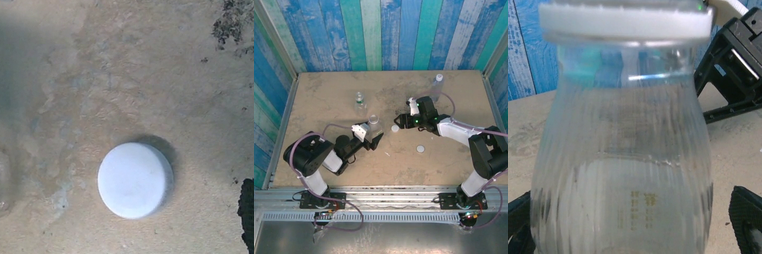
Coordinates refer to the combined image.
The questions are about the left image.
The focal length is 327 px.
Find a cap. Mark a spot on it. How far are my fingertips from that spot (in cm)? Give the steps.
Where the fingertips would meet: at (110, 199), depth ~ 9.6 cm
Cap: at (135, 179), depth ~ 16.9 cm
Ahead = object depth - fingertip depth = 16.9 - 9.6 = 7.3 cm
Right of the fingertips ~ 1.4 cm
Down from the fingertips ~ 1.5 cm
Total distance = sqrt(ahead**2 + right**2 + down**2) = sqrt(7.3**2 + 1.4**2 + 1.5**2) = 7.6 cm
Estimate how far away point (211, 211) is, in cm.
15.9
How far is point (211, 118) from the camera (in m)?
0.171
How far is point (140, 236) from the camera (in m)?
0.172
